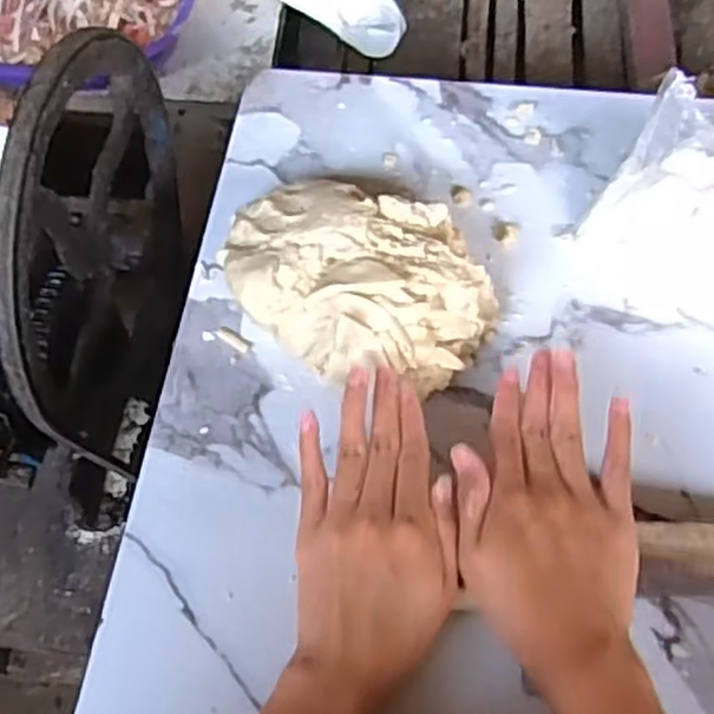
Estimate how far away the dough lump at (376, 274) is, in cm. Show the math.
Endpoints: (227, 288), (494, 288)
Actual span: about 15.9 cm
Span in the image = 494 - 227 = 267 px
Focal length: about 830 px
Distance from the camera = focal length * actual span / span in the image = 830 * 15.9 / 267 = 49.4 cm
